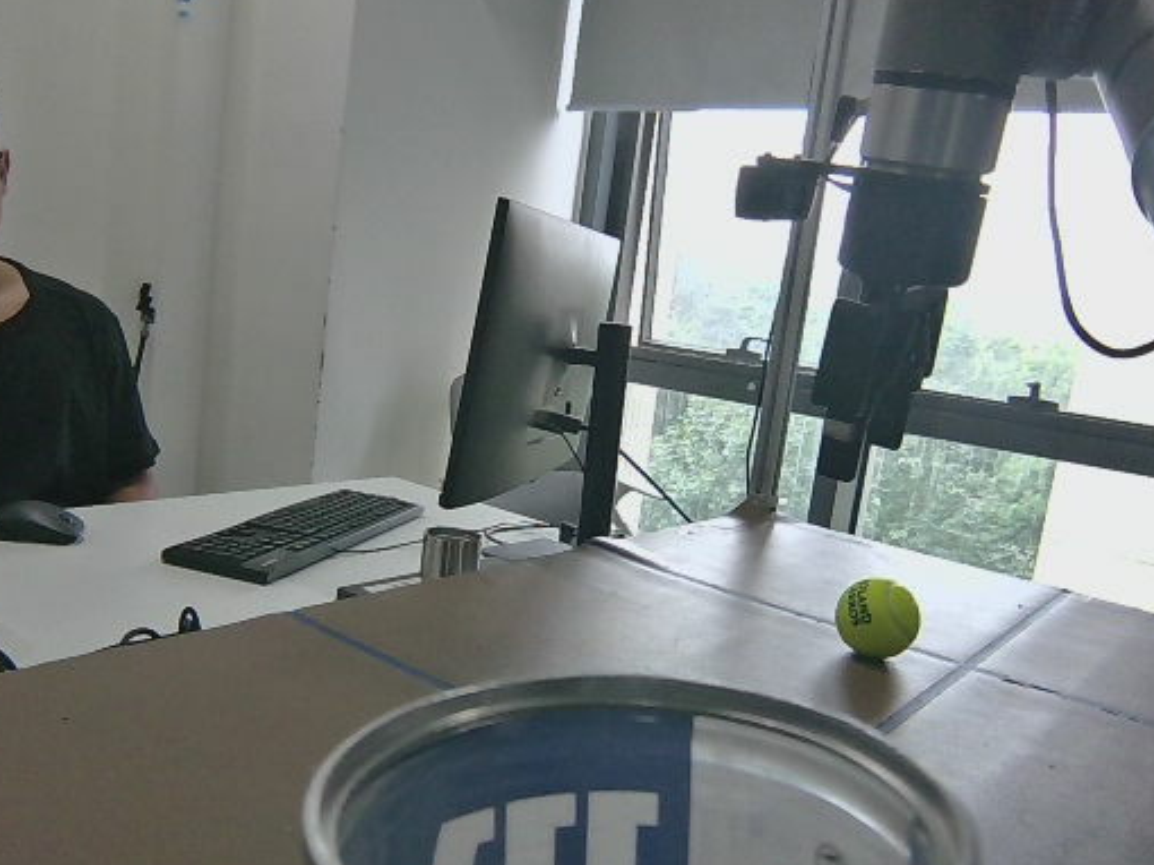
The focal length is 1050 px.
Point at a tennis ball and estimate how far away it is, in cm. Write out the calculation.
Pixel: (879, 617)
Opposite edges: (836, 618), (919, 618)
Size in the image = 919 - 836 = 83 px
Real size ≈ 6.6 cm
Depth = focal length * real size / size in the image = 1050 * 6.6 / 83 = 83.5 cm
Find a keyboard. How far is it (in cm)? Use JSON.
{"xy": [270, 546], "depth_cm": 127.9}
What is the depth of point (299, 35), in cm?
241.5
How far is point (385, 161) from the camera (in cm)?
250.1
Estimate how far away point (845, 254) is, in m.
0.57
